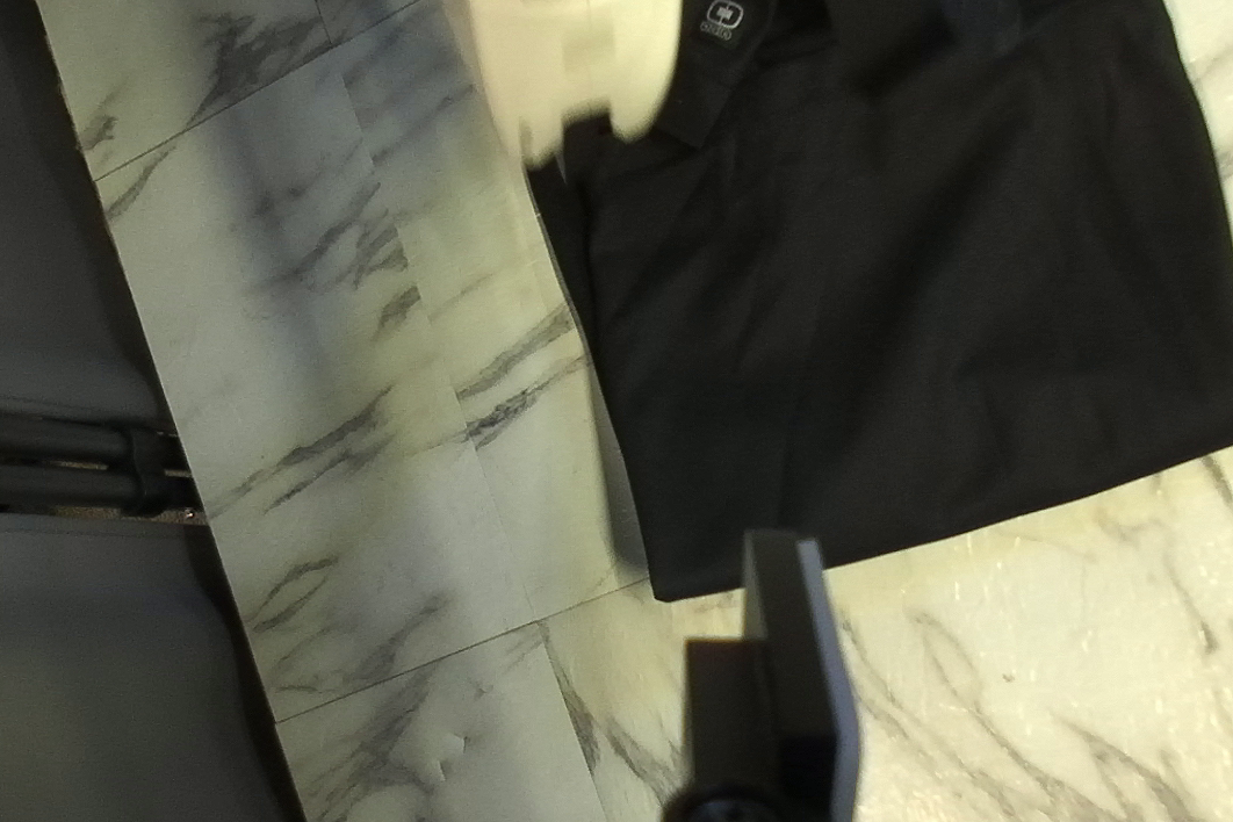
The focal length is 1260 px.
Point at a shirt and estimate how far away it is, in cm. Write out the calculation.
Pixel: (937, 321)
Edge pixels: (576, 310), (1204, 122)
Size in pixels = √((1204 − 576)² + (310 − 122)²) = 656 px
Actual size ≈ 27.7 cm
Distance from the camera = focal length × actual size / size in pixels = 1260 × 27.7 / 656 = 53.2 cm
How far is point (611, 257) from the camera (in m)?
0.58
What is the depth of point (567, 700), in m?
0.60
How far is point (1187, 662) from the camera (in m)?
0.52
